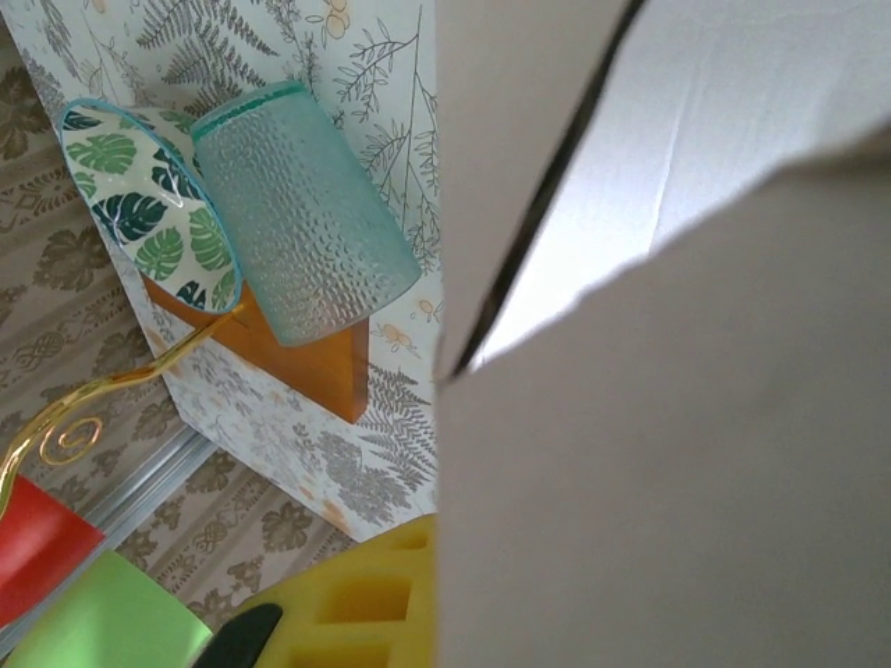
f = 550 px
- I need the teal textured cup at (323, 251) at the leaf-pattern bowl at (134, 167). Do I move it left or right in the picture?
- left
- Can you confirm whether the teal textured cup is wider than 100 mm? True or false?
- false
